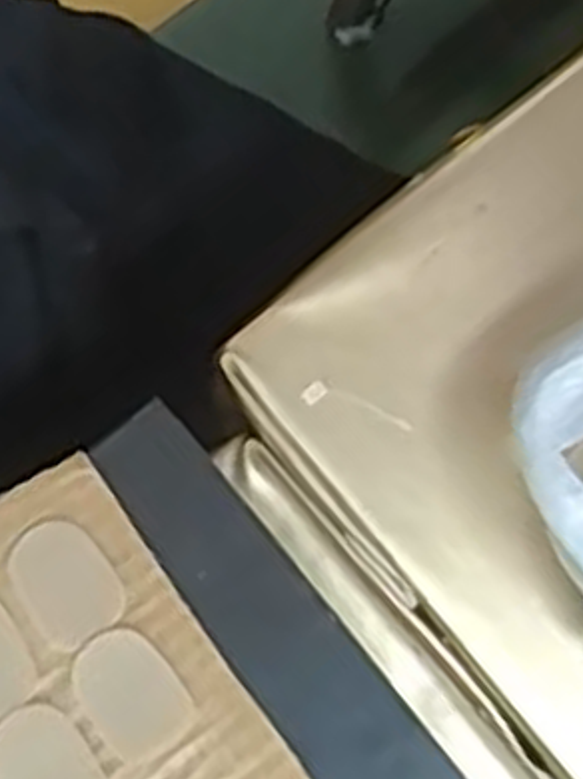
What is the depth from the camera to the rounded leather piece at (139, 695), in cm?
37.2
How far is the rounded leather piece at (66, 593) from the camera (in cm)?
38.0
